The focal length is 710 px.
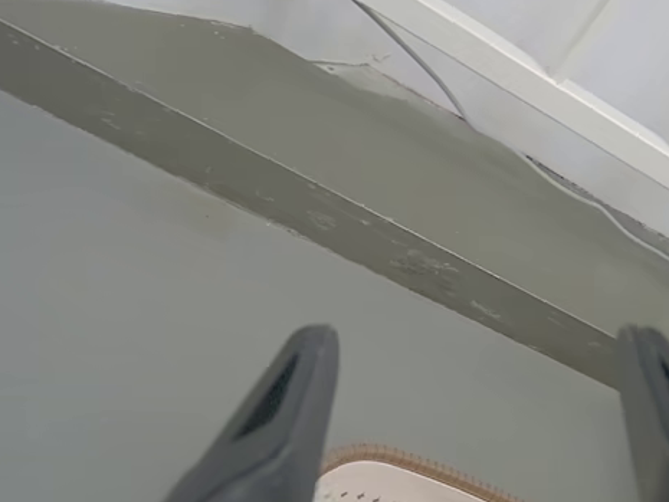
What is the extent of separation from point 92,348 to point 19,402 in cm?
7.4

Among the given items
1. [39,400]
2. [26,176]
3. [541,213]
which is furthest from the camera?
[541,213]

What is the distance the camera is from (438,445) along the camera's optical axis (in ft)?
2.225

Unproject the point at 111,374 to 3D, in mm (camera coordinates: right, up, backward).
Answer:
(-181, -102, -601)

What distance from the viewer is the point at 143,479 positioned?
548 mm

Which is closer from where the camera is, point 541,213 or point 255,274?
point 255,274

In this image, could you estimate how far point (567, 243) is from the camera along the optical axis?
917 millimetres

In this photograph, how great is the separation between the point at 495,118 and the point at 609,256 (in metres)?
0.271

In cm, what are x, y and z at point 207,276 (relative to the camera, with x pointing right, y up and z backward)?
(-12.2, -2.6, -71.7)

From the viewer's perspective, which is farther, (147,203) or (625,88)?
(625,88)

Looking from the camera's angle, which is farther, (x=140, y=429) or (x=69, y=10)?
(x=69, y=10)

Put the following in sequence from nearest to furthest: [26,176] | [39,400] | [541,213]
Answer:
1. [39,400]
2. [26,176]
3. [541,213]

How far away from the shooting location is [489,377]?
77.7cm

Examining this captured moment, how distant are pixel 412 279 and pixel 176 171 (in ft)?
0.927

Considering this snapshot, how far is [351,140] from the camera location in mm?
863

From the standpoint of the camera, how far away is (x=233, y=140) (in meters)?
0.766

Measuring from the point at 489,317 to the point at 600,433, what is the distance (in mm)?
193

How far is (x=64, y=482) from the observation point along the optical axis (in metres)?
0.524

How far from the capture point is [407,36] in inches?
38.88

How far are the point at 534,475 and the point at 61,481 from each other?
1.456ft

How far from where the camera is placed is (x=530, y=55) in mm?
804

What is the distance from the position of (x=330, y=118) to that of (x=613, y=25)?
40.9 centimetres

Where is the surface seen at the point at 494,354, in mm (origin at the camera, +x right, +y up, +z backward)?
(187, -121, -804)
